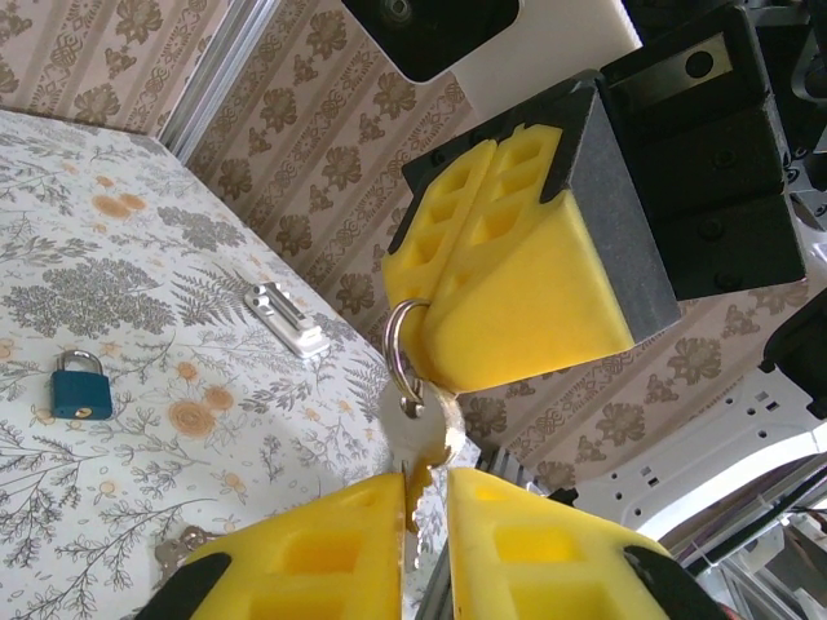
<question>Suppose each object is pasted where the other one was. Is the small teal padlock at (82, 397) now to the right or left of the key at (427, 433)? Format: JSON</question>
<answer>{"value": "right"}</answer>
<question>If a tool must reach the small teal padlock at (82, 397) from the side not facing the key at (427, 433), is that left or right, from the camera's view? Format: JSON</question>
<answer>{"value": "left"}</answer>
